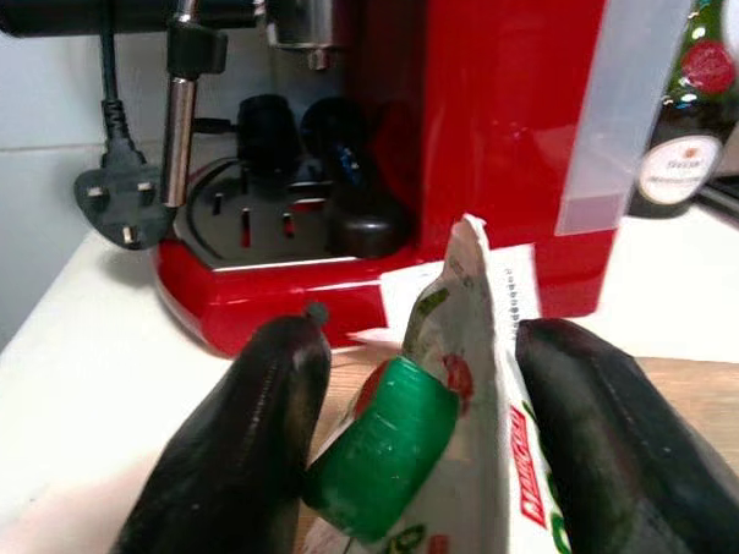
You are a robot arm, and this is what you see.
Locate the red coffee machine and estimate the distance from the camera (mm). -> <475, 149>, 208 millimeters
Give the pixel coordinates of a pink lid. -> not in view
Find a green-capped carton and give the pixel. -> <458, 449>
